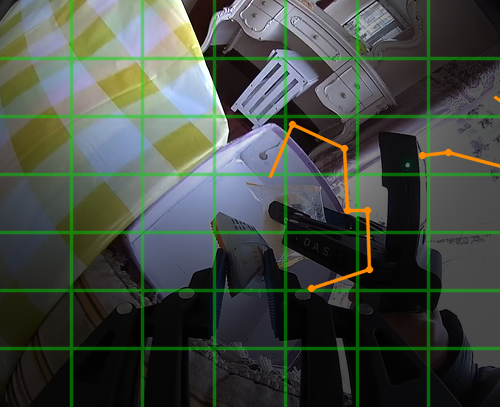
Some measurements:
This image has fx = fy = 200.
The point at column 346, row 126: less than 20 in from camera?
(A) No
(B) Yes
A
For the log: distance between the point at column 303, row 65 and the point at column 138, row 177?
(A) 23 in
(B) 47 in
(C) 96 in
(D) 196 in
B
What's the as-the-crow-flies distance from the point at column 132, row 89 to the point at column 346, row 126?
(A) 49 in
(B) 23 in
A
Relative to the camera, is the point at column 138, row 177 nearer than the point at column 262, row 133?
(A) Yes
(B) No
A
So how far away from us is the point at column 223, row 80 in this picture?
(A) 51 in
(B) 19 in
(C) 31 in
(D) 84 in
A
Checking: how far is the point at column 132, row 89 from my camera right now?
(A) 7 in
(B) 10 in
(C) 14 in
A
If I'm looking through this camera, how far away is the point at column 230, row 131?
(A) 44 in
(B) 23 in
A
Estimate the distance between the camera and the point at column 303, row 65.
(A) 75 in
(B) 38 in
B
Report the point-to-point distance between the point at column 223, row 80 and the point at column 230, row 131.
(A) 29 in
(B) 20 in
B
